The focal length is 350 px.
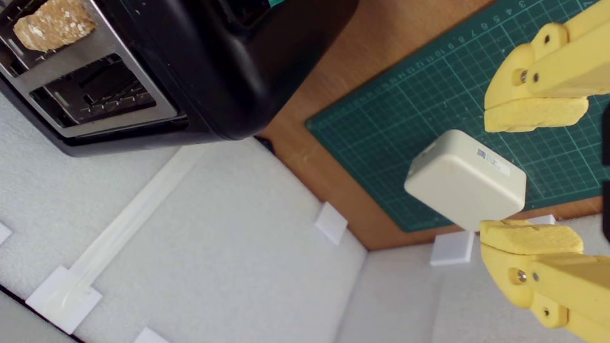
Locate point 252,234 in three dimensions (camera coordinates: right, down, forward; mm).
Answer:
(-80, 102, 673)

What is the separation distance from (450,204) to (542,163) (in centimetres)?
13.3

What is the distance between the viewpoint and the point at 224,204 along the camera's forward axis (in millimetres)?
658

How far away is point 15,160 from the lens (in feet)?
1.689

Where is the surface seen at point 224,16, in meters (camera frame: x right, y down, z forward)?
(-0.051, -0.119, 0.261)

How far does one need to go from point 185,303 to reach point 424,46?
52.4 centimetres

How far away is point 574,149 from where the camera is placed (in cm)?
47.2

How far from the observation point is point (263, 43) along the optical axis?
282 mm

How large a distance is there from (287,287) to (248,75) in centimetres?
50.0

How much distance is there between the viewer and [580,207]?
1.720ft

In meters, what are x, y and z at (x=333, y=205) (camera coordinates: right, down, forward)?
(0.085, 0.055, 0.779)

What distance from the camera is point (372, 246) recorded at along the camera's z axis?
32.07 inches

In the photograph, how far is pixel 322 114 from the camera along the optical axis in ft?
2.029

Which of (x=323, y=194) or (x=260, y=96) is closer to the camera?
(x=260, y=96)

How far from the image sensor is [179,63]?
275mm

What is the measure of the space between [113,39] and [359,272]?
0.672 metres

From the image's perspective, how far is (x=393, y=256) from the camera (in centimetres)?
76.6

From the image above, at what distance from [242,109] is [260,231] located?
16.53 inches

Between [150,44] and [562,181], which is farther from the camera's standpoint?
[562,181]

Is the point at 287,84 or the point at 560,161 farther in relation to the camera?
the point at 560,161

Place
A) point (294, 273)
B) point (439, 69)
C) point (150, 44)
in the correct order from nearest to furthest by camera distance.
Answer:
point (150, 44)
point (439, 69)
point (294, 273)

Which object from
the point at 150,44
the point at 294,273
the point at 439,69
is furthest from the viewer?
the point at 294,273

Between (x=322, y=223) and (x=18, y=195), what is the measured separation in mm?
526
